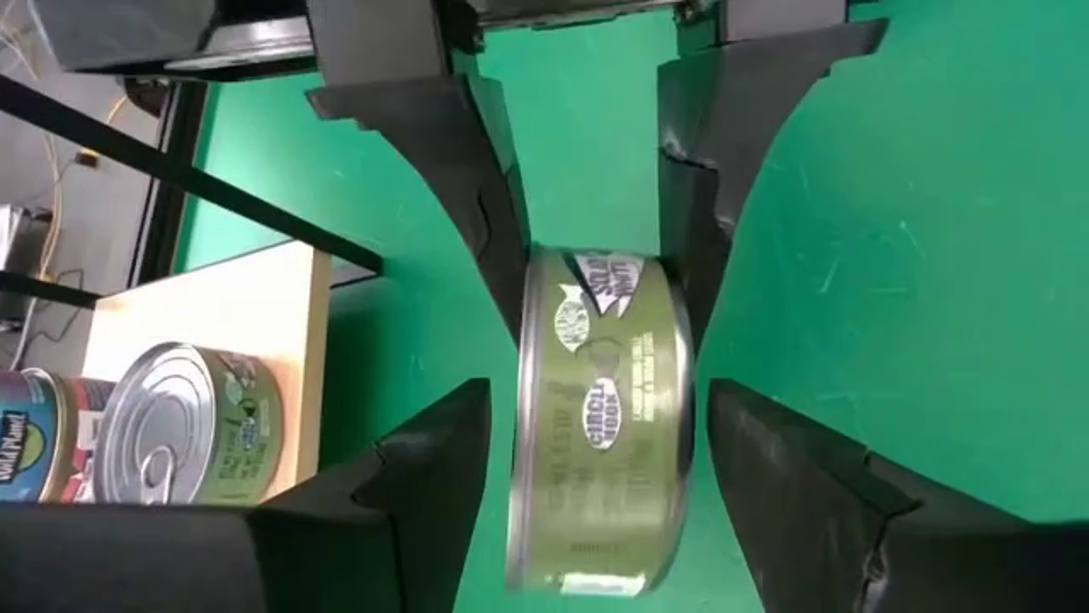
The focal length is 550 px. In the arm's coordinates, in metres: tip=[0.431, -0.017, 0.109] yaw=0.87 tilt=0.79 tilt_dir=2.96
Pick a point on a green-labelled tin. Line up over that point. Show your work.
Green-labelled tin: at (603, 445)
Where the gripper would land: (600, 408)
Error right in the image ≈ 0.006 m
Error up in the image ≈ -0.008 m
Image right, in the arm's axes = (cos(yaw), sin(yaw)) = (cos(0.87), sin(0.87)) = (0.645, 0.764)
Image up, in the arm's axes = (-sin(yaw), cos(yaw)) = (-0.764, 0.645)
Move = error right * image right + error up * image up = 0.006 * (0.645, 0.764) + (-0.008) * (-0.764, 0.645) = (0.010, -0.001) m
Target = tip + move = (0.431, -0.017) + (0.010, -0.001) = (0.441, -0.018) m
Length of the move = sqrt(0.010^2 + (-0.001)^2) = 0.010 m
Lined up before the move (within 0.02 m)? 0.010 < 0.02, so yes
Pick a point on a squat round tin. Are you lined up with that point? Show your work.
Squat round tin: at (191, 443)
Where the gripper would land: (600, 408)
Error right in the image ≈ -0.191 m
Error up in the image ≈ 0.003 m
Image right, in the arm's axes = (cos(yaw), sin(yaw)) = (cos(0.87), sin(0.87)) = (0.645, 0.764)
Image up, in the arm's axes = (-sin(yaw), cos(yaw)) = (-0.764, 0.645)
Move = error right * image right + error up * image up = -0.191 * (0.645, 0.764) + 0.003 * (-0.764, 0.645) = (-0.125, -0.144) m
Target = tip + move = (0.431, -0.017) + (-0.125, -0.144) = (0.306, -0.161) m
Length of the move = sqrt((-0.125)^2 + (-0.144)^2) = 0.191 m
Lined up (within 0.02 m)? 0.191 >= 0.02, so no
